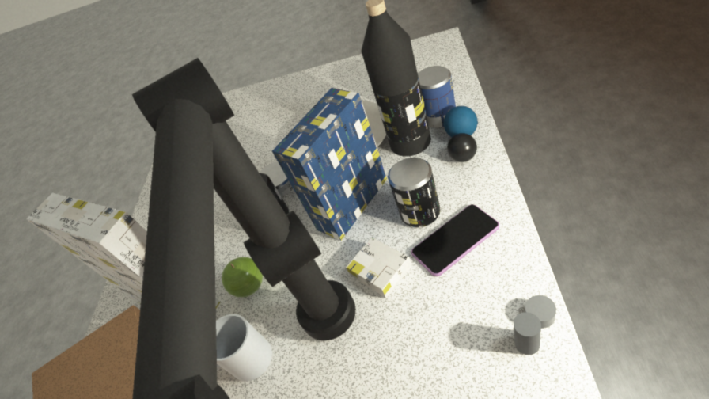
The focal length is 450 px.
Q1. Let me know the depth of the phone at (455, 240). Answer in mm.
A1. Along the camera's viewing axis, the phone at (455, 240) is 754 millimetres out.

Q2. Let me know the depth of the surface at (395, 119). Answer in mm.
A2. Along the camera's viewing axis, the surface at (395, 119) is 856 millimetres out.

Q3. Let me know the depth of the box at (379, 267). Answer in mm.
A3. Along the camera's viewing axis, the box at (379, 267) is 738 millimetres out.

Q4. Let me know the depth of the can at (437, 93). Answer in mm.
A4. Along the camera's viewing axis, the can at (437, 93) is 885 millimetres out.

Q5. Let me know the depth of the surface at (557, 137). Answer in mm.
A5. Along the camera's viewing axis, the surface at (557, 137) is 1763 millimetres out.

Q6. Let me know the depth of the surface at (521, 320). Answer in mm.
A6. Along the camera's viewing axis, the surface at (521, 320) is 585 millimetres out.

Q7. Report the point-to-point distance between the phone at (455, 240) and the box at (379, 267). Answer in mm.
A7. Going straight from the phone at (455, 240) to the box at (379, 267) covers 136 millimetres.

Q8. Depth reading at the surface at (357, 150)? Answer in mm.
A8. The distance from the camera to the surface at (357, 150) comes out to 791 millimetres.

